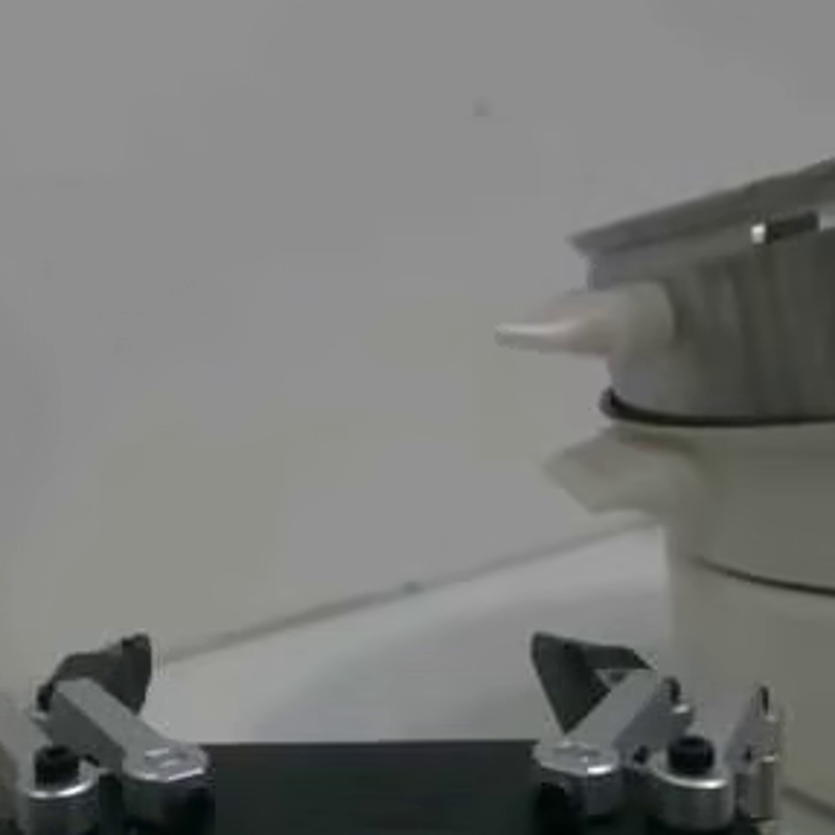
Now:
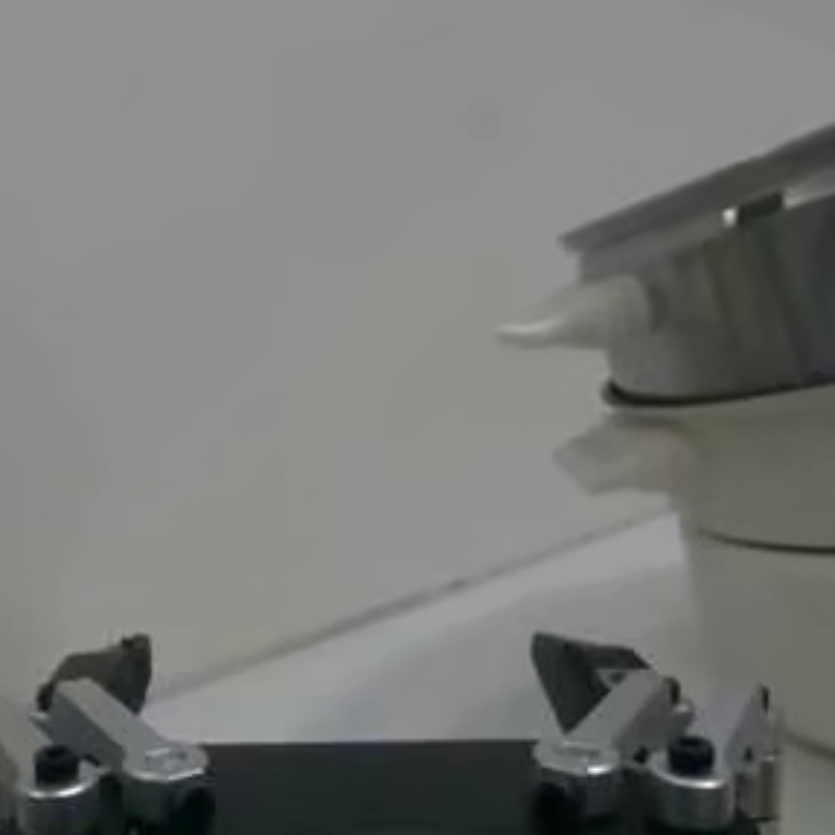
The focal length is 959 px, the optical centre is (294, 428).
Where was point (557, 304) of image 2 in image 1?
[569, 306]
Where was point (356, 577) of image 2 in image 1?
[316, 578]
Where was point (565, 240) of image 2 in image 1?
[575, 241]
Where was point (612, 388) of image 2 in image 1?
[612, 400]
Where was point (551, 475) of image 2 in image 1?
[522, 485]
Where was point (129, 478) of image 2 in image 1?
[87, 461]
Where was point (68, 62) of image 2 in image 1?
[50, 20]
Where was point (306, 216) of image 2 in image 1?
[290, 201]
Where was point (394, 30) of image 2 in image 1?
[394, 14]
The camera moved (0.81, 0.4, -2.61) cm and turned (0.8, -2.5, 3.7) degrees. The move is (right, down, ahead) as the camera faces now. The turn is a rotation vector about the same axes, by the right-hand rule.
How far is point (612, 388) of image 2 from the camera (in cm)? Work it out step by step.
Same point in image 1: (612, 400)
Lens distortion: small
Without the rotation = (612, 400) rotated by (-0.8, 2.5, -3.7) degrees = (657, 391)
Parallax in x = 657 - 612 = 45 px
Pixels from centre = 657 - 294 = 363 px
Depth = (focal length · move right - pixels from centre · move ahead) / parallax = (959 · 0.81 - 363 · (-2.61)) / 45 = (776.79 - (-947.43)) / 45 = 1724.22 / 45 = 38.3 cm
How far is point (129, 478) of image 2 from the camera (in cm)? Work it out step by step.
Same point in image 1: (87, 461)
Lens distortion: small
Without the rotation = (87, 461) rotated by (-0.8, 2.5, -3.7) degrees = (133, 486)
Parallax in y = 486 - 478 = 8 px, too small to triangulate
Estimated depth ≈ 71.3 cm
